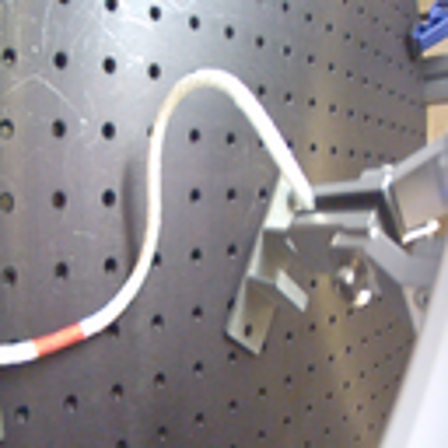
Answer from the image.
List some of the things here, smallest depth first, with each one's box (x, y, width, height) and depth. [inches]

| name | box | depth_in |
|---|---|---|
| metal bracket | [228, 178, 80, 176] | 8.0 |
| metal bracket | [420, 56, 28, 49] | 14.6 |

